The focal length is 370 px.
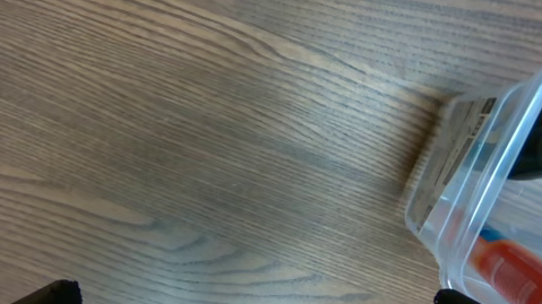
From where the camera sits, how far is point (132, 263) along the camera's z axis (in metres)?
0.288

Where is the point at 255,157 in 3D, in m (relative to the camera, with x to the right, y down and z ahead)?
(-0.012, 0.005, 0.279)

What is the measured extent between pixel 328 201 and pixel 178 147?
12.2 cm

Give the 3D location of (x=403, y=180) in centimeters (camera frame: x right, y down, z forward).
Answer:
(10.0, 2.2, 28.2)

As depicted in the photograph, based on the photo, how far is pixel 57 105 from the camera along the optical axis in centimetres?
27.3

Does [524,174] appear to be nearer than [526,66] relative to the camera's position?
Yes

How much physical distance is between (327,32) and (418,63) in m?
0.069

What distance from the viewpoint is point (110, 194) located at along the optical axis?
0.281 meters

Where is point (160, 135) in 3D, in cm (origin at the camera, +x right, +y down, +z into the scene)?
(-8.4, -1.3, 27.6)

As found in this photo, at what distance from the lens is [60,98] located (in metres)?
0.272

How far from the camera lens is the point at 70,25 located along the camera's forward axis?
10.48 inches

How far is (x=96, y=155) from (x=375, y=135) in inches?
8.34

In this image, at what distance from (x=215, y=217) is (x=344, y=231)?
101 millimetres

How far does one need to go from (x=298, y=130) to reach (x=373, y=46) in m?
0.080

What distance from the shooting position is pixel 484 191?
0.184 metres

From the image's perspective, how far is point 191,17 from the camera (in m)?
0.266

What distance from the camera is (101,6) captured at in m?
0.265

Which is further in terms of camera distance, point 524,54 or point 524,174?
point 524,54

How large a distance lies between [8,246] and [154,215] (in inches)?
4.99

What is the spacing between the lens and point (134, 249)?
286mm

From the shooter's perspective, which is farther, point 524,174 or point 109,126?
point 109,126
